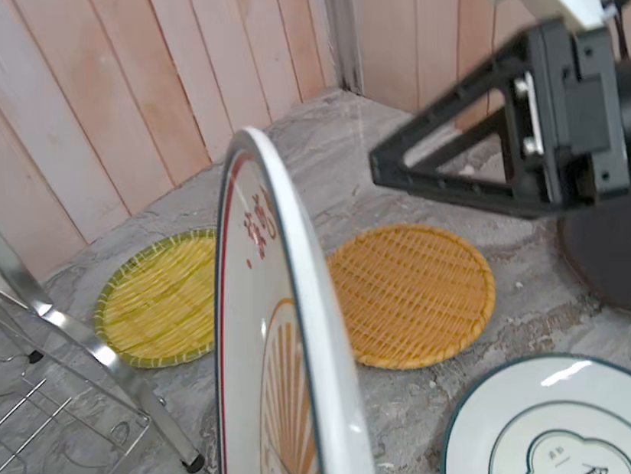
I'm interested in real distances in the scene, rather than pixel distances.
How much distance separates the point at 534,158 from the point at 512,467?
0.271 meters

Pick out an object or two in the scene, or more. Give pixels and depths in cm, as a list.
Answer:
- white sunburst plate (281,439): 16.0 cm
- orange woven plate (408,298): 50.2 cm

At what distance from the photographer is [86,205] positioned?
68.0 cm

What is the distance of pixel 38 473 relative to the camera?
0.456 metres

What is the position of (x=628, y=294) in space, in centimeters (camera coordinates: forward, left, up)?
(45.1, -29.6, -5.1)

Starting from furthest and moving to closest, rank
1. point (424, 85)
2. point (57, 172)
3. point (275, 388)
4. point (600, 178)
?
point (424, 85)
point (57, 172)
point (600, 178)
point (275, 388)

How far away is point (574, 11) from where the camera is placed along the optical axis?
22.5 centimetres

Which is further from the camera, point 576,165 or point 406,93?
point 406,93

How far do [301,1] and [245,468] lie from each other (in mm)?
731

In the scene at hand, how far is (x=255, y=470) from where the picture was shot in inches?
7.16

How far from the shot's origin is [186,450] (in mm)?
410

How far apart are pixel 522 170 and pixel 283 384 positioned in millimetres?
118

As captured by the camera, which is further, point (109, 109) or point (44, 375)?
point (109, 109)

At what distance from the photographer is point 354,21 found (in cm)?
82.9

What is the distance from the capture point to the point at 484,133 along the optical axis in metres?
0.214

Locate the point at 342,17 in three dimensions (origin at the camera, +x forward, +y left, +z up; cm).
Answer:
(82.4, -4.7, 31.6)

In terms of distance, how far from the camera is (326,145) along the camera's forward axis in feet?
2.420

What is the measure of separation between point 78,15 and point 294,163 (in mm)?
283
